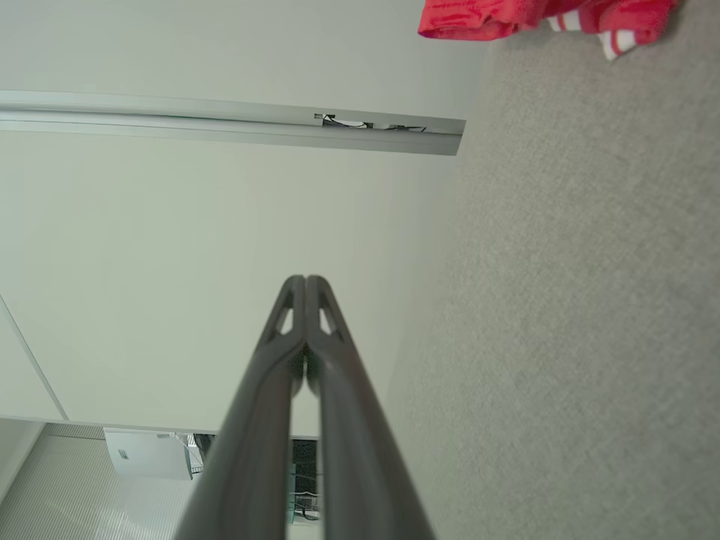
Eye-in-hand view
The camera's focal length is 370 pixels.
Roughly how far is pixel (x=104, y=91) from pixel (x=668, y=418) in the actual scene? 76.7 cm
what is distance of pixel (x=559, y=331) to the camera 20.7 cm
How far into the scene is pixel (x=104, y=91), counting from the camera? 55.5 cm
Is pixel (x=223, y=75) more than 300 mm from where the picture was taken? Yes
